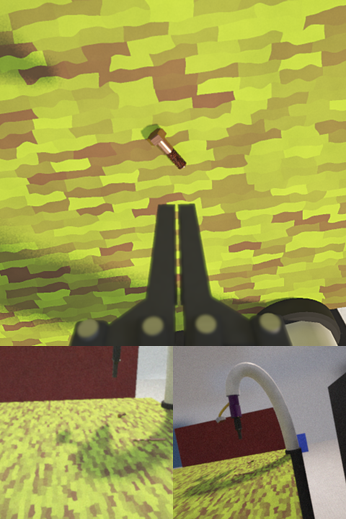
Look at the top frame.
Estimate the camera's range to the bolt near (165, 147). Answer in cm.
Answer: 25.1 centimetres
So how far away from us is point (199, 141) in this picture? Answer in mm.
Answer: 261 millimetres
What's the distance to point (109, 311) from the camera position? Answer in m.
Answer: 0.342 metres
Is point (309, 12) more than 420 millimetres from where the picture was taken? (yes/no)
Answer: no
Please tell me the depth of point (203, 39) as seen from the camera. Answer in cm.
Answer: 22.7 centimetres
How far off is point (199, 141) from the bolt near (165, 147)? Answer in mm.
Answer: 27 millimetres
